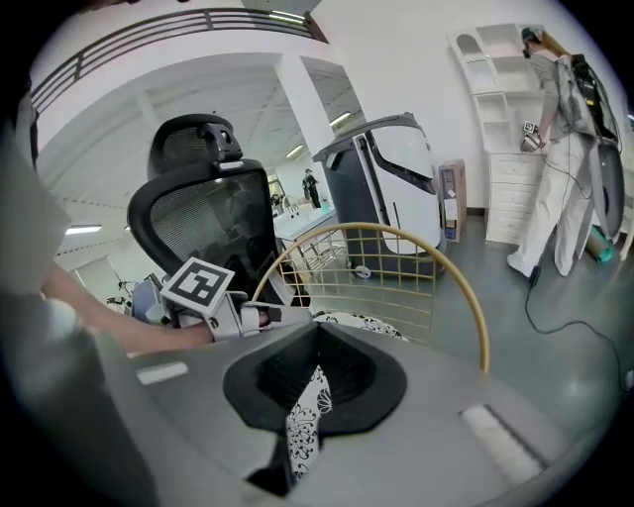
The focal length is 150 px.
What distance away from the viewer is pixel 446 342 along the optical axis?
0.55 m

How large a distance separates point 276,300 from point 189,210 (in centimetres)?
37.9

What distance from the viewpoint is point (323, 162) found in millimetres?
899

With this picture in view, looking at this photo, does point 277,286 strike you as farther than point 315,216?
No

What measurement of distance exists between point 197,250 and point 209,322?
0.865ft

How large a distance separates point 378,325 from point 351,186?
79.0 cm

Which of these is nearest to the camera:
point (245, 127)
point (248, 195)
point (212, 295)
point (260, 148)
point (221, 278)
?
point (212, 295)

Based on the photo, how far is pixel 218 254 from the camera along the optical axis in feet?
1.19

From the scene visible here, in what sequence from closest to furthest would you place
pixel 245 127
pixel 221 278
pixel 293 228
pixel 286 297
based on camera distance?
pixel 221 278, pixel 286 297, pixel 293 228, pixel 245 127

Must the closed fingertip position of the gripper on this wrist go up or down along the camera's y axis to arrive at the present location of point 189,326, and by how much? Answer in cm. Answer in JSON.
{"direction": "down", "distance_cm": 2.6}

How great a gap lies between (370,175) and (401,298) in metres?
0.78

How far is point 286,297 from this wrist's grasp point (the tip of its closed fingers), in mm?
462

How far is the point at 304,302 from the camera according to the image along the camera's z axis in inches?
25.00

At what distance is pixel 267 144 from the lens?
385.2 centimetres

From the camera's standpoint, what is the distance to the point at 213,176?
0.29 m

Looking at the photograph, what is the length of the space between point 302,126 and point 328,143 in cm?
34.4

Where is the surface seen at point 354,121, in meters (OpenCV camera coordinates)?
(1.027, -3.877, 3.597)

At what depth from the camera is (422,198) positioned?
70.1 centimetres

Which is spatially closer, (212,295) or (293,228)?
(212,295)

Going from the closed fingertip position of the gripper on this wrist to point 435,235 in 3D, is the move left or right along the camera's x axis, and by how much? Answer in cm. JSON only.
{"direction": "right", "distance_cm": 72.2}

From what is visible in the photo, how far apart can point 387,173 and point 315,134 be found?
100.3 centimetres

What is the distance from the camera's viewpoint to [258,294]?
16.33 inches

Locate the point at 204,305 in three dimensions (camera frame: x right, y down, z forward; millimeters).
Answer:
(-113, 54, 121)

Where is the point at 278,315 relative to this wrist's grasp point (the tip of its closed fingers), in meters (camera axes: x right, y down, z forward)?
(-0.043, 0.027, 0.065)

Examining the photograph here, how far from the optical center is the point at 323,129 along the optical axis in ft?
4.13

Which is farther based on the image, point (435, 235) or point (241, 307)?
point (435, 235)

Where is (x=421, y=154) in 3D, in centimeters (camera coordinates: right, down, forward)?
(53.6, -50.5, 61.9)
